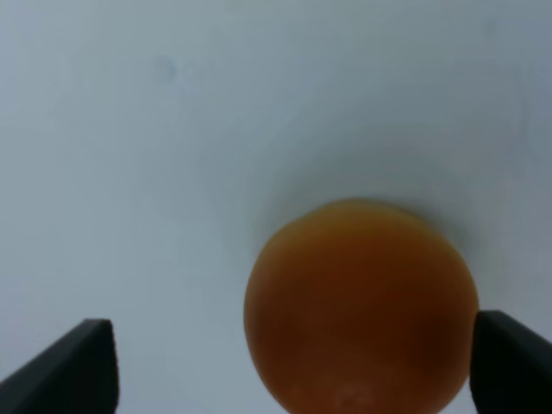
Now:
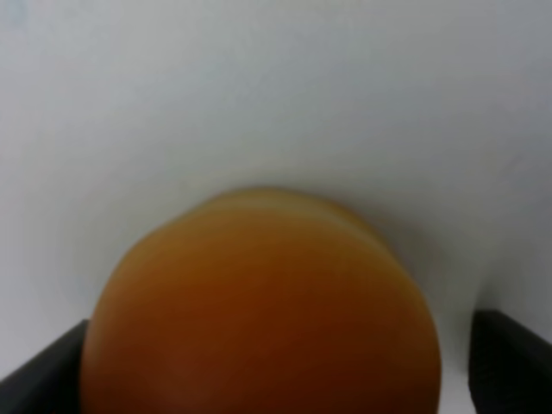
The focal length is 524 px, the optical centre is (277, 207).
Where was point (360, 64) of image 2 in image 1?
[364, 96]
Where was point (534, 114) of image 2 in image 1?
[480, 127]
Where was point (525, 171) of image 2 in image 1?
[478, 166]
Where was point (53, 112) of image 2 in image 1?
[170, 129]
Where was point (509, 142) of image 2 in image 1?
[465, 146]
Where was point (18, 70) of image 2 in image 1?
[150, 103]
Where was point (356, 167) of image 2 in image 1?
[364, 164]
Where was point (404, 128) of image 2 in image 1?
[395, 137]
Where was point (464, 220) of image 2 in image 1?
[439, 201]
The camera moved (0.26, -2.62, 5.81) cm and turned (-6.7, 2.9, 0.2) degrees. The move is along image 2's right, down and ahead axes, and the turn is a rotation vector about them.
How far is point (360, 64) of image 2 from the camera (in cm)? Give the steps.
Same point in image 1: (364, 96)
Lens distortion: small
Corrected for the turn = (364, 96) rotated by (6.7, -2.9, -0.2) degrees = (339, 31)
Parallax in y = 31 − 64 = -33 px
Pixels from centre = 31 − 207 = -176 px
Depth = (focal length × move down − pixels from centre × move ahead) ÷ parallax = (524 × (-2.62) − (-176) × 5.81) ÷ (-33) = (-1372.88 − (-1022.56)) ÷ (-33) = -350.32 ÷ (-33) = 10.6 cm
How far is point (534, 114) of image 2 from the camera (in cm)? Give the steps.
Same point in image 1: (480, 127)
Lens distortion: small
Corrected for the turn = (480, 127) rotated by (6.7, -2.9, -0.2) degrees = (454, 64)
Parallax in x = 454 − 534 = -80 px
Pixels from centre = 454 − 277 = 177 px
Depth = (focal length × move right − pixels from centre × move ahead) ÷ parallax = (524 × 0.26 − 177 × 5.81) ÷ (-80) = (136.24 − 1028.37) ÷ (-80) = -892.13 ÷ (-80) = 11.2 cm
